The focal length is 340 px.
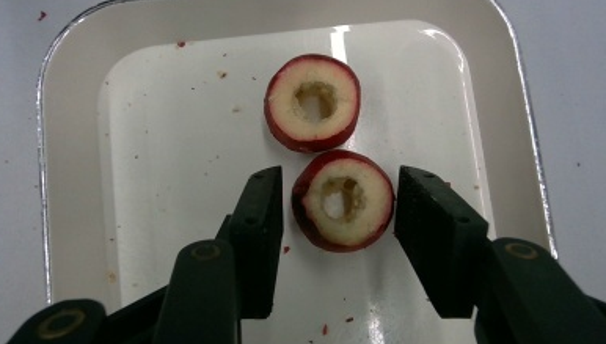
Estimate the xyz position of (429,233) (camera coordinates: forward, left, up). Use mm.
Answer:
(78, -29, -14)

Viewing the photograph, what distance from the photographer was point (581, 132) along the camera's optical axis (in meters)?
0.122

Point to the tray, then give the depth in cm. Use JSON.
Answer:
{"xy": [73, 139], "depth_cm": 11.2}

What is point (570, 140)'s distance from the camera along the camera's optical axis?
0.122 meters

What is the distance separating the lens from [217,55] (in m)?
0.122

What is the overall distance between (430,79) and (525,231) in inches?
2.35

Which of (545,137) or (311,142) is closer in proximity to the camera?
(311,142)

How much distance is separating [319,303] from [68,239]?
0.082 m

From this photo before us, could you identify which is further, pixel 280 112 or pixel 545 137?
pixel 545 137

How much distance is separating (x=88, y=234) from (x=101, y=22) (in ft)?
0.226

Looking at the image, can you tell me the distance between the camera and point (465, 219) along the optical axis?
68 millimetres

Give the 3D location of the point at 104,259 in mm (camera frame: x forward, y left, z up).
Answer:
(116, 67, -30)

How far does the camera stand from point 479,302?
6.7 cm

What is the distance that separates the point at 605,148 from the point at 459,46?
6.6cm

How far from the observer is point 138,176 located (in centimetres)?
11.8

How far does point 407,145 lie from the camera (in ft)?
0.390

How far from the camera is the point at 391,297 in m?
0.114
